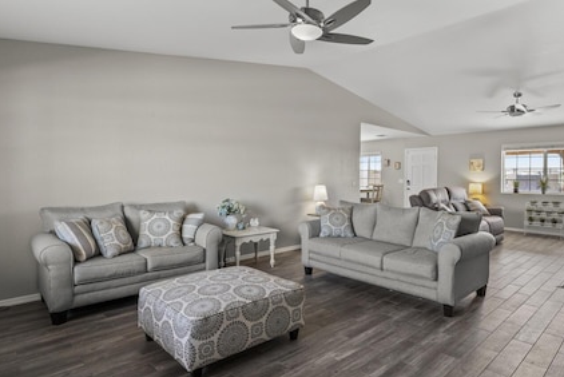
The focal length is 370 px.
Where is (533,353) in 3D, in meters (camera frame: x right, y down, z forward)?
(1.84, 1.21, 2.47)

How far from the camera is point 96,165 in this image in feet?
14.9

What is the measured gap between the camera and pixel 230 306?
258 centimetres

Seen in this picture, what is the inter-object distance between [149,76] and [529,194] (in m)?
7.64

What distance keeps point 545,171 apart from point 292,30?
22.9ft

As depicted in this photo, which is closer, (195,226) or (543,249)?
(195,226)

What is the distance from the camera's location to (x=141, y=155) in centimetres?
480

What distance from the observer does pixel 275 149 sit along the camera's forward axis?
5876 mm

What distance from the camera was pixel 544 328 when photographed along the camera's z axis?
112 inches

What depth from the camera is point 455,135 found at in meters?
8.69

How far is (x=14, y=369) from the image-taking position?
281cm

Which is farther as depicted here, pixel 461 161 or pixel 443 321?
pixel 461 161

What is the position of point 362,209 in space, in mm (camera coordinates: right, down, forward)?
(1056, 263, 4600)

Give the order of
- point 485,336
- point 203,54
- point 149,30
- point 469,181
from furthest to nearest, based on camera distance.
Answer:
point 469,181 > point 203,54 > point 149,30 > point 485,336

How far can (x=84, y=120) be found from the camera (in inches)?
176

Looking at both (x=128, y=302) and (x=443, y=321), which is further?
(x=128, y=302)

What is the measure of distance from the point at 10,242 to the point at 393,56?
5.08 meters

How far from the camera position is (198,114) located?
5176 mm

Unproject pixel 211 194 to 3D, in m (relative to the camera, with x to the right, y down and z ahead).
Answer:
(-0.92, 0.08, 5.33)

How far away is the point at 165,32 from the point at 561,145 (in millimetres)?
7532

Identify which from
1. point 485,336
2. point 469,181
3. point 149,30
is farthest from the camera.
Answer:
point 469,181

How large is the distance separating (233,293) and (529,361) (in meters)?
2.14

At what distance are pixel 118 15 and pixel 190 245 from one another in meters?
2.36
